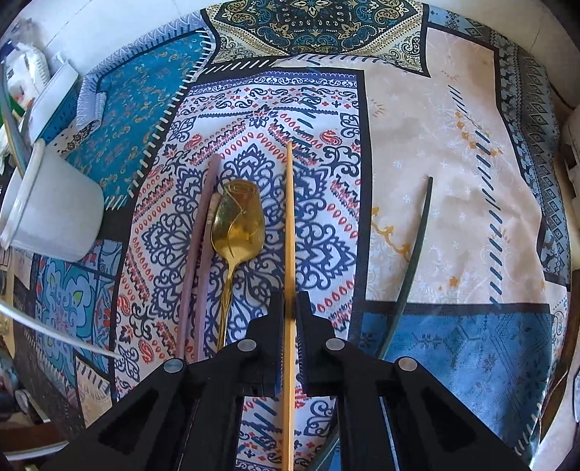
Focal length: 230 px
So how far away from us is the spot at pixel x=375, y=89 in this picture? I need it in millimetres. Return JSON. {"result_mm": 162}
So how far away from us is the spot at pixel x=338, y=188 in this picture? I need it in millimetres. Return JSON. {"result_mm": 139}
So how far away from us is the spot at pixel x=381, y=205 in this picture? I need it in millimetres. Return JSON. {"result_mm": 134}
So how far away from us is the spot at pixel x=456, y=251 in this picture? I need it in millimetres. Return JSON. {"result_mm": 122}
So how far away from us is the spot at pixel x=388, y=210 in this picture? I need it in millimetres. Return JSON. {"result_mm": 133}
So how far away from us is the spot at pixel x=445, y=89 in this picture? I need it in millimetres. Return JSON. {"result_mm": 160}
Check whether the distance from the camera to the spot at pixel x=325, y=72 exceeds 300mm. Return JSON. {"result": false}
